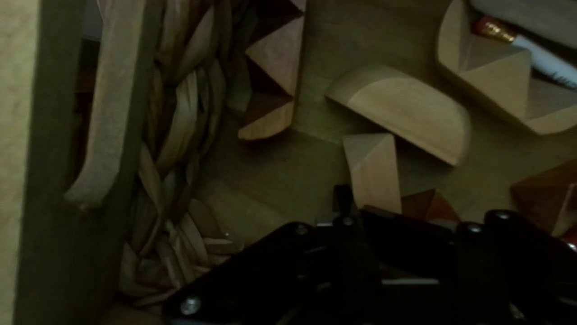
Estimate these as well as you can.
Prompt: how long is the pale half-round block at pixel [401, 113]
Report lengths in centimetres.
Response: 6.2

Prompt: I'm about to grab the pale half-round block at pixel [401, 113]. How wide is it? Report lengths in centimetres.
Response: 2.4

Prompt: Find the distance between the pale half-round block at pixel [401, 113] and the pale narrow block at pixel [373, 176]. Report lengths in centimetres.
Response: 2.9

